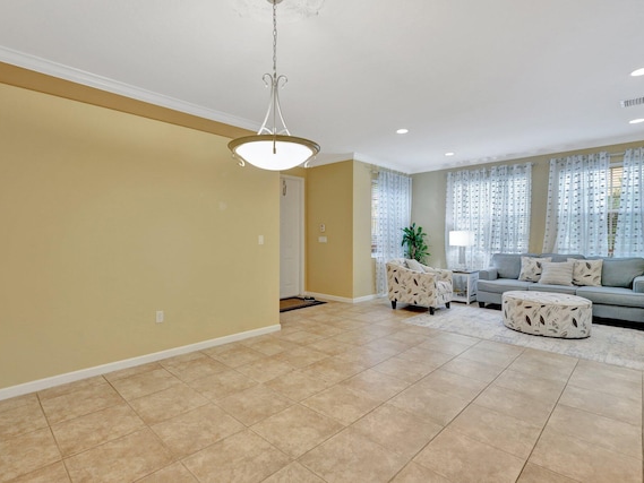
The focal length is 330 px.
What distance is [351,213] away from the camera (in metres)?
6.09

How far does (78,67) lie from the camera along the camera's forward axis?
2.75 m

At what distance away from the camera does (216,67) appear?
2858mm

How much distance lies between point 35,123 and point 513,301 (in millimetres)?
5543

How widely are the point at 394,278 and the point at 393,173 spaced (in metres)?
2.44

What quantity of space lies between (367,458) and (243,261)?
2.68m

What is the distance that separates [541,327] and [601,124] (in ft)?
9.33

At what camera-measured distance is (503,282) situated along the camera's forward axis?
576cm

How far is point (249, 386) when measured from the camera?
108 inches

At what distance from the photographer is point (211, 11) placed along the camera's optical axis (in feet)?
7.14

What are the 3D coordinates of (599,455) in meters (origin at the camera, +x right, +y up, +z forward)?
(1.56, -1.21, 1.95)

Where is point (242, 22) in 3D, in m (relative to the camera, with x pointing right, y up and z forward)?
(-0.56, 1.53, 2.29)

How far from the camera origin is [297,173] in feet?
21.8

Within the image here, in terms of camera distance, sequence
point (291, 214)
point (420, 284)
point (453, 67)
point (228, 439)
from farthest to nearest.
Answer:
point (291, 214), point (420, 284), point (453, 67), point (228, 439)

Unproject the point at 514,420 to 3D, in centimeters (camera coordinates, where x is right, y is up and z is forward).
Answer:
(129, -121, 230)

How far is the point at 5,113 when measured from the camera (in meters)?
2.47

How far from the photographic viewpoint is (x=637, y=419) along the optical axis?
2345 millimetres

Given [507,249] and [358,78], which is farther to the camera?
[507,249]

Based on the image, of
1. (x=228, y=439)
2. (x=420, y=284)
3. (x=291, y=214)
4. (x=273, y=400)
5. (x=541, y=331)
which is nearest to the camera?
(x=228, y=439)

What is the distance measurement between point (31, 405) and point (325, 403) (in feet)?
7.20

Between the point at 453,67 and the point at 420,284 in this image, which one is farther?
the point at 420,284

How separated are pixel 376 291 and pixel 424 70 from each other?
445 cm

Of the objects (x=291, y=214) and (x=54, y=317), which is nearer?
(x=54, y=317)
